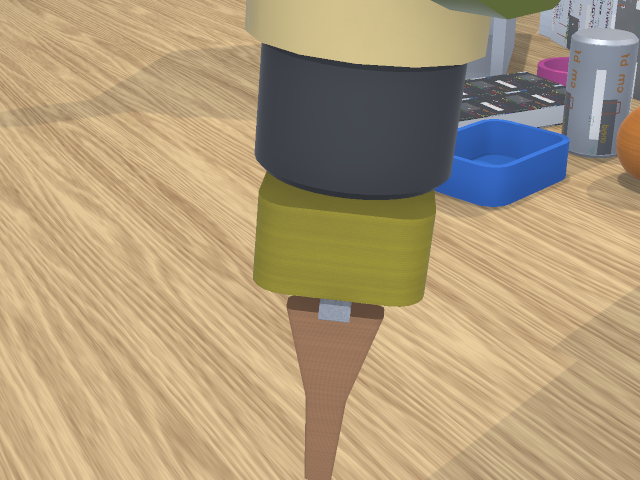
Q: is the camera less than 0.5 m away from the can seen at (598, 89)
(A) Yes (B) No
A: B
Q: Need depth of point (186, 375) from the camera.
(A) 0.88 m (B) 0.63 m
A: B
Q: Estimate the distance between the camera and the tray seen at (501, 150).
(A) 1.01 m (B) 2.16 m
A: A
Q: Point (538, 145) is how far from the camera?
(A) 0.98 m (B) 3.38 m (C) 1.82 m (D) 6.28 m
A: A
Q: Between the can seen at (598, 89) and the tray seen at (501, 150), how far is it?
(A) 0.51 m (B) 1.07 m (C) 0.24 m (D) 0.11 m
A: D
